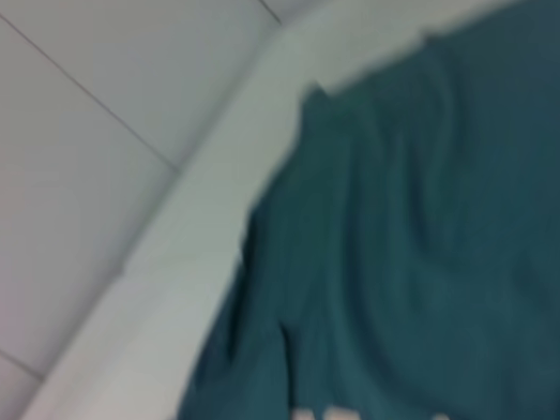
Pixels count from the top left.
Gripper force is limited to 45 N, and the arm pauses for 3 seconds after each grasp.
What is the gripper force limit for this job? 45 N
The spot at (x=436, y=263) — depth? approximately 44.2 cm
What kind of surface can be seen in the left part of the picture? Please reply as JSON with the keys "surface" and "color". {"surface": "flat panels or tiles with thin dark seams", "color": "pale grey"}
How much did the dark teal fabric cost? I can't tell what the fabric cost from a photo.
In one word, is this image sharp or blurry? Blurry
